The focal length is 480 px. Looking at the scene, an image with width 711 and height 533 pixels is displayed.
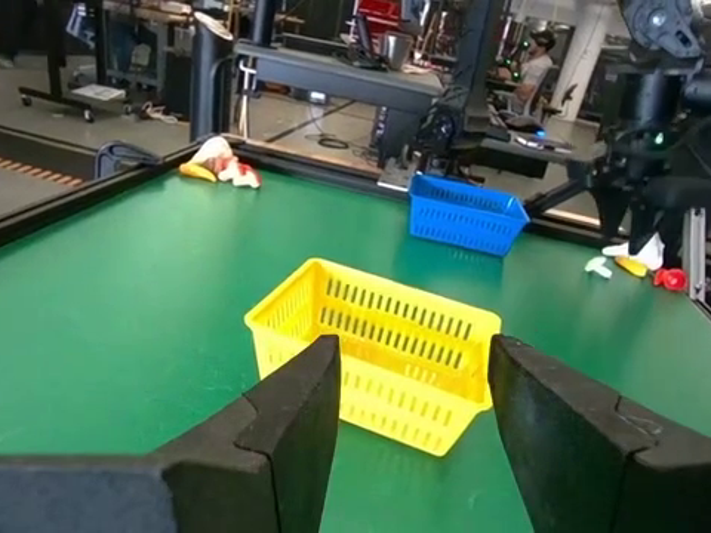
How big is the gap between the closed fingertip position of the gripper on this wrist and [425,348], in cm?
26.9

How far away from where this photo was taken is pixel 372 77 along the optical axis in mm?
1150

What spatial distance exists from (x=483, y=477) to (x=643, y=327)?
0.346 metres

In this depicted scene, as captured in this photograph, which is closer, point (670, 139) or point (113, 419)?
point (113, 419)

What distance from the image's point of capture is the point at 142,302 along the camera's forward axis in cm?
40.4

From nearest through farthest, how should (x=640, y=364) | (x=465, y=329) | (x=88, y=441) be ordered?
(x=88, y=441)
(x=465, y=329)
(x=640, y=364)

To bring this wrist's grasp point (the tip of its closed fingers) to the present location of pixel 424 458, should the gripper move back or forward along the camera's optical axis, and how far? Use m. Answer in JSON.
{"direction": "forward", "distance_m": 0.194}

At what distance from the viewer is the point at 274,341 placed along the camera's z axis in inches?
11.10

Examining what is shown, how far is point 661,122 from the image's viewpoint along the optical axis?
0.505 metres

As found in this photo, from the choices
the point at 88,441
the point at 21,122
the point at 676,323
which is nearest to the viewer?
the point at 88,441

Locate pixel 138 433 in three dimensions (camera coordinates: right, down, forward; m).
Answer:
(-0.128, 0.099, 0.286)

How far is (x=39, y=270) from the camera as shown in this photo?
41.9cm

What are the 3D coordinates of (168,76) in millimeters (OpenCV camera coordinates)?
(-1360, -1384, 3533)

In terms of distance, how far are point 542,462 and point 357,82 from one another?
46.11 inches

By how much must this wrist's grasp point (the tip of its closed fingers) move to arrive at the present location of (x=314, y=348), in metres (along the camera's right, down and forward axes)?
(-0.022, -0.004, -0.011)

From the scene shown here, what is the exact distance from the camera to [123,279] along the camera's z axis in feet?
1.414

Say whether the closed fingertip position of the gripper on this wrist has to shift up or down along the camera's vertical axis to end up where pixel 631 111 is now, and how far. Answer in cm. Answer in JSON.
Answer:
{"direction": "up", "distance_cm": 19.1}

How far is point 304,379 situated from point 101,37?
13.746 ft

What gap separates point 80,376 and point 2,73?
510.0cm

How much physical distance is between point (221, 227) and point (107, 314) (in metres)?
0.205

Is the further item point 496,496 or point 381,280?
point 381,280

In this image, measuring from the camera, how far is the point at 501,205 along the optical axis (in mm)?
675

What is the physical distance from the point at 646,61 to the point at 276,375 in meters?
0.584

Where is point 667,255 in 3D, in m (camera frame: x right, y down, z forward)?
(0.470, -0.017, 0.701)

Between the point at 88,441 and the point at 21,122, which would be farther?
the point at 21,122

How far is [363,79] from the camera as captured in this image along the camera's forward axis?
1.142 meters

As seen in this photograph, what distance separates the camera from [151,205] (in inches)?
23.01
